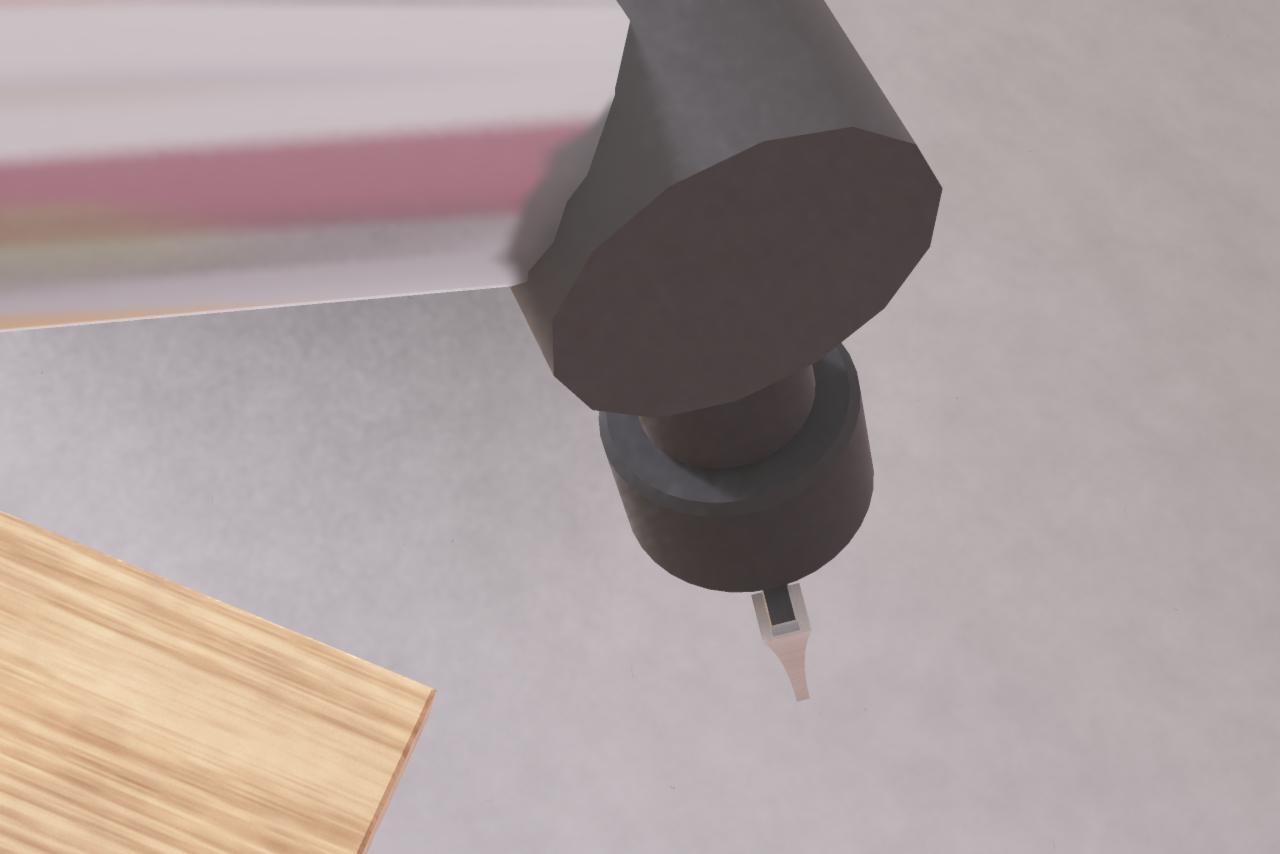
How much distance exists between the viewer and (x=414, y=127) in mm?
462

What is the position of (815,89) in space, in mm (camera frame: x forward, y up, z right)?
(493, 75, 39)

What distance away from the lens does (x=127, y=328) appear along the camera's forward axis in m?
1.95

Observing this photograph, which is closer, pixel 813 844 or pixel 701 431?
pixel 701 431

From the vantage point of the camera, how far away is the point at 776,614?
2.168 feet

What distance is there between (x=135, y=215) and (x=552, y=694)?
1.42 metres

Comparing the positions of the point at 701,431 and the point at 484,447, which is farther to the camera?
the point at 484,447

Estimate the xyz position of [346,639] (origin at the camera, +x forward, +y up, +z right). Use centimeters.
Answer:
(181.4, -17.4, -24.0)

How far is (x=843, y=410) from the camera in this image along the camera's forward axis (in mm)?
638

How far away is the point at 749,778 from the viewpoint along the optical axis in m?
1.82

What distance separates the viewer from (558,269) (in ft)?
1.63

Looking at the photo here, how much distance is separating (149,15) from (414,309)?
1618 millimetres

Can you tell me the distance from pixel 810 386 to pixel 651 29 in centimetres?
16.1

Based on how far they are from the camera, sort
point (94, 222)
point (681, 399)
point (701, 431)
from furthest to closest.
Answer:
point (701, 431)
point (681, 399)
point (94, 222)

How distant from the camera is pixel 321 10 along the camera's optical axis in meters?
0.46

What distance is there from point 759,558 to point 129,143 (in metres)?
0.28

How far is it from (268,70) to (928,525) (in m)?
1.63

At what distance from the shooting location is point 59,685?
0.87 metres

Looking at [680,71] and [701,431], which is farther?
[701,431]

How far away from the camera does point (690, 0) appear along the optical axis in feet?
1.65

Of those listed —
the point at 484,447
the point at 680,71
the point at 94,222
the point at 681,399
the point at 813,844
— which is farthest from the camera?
the point at 484,447

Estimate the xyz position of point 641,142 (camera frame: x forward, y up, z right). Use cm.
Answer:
(48.5, 6.2, 0.0)

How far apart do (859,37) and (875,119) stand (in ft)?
6.48
